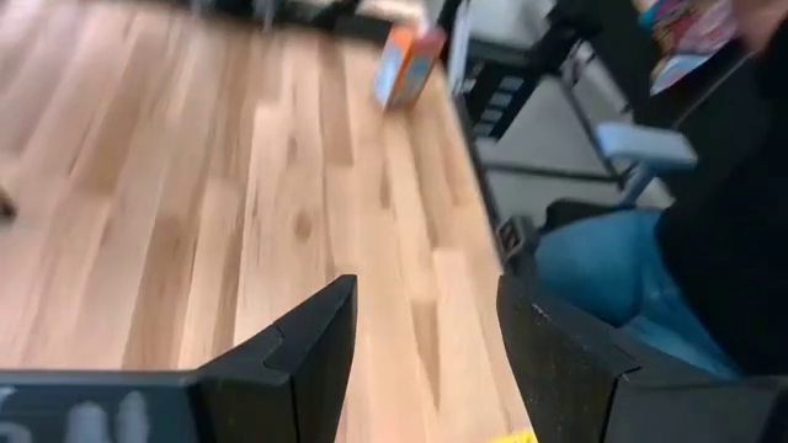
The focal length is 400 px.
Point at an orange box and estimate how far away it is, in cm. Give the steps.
Location: (414, 44)
Edges: (390, 106), (421, 27)
Span in pixels = sqrt((421 - 390)^2 + (106 - 27)^2) = 85 px
Real span: about 11.9 cm
Distance = focal length * real span / span in pixels = 400 * 11.9 / 85 = 56.0 cm
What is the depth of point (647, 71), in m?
2.329
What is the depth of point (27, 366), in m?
0.318
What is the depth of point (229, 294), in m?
0.397
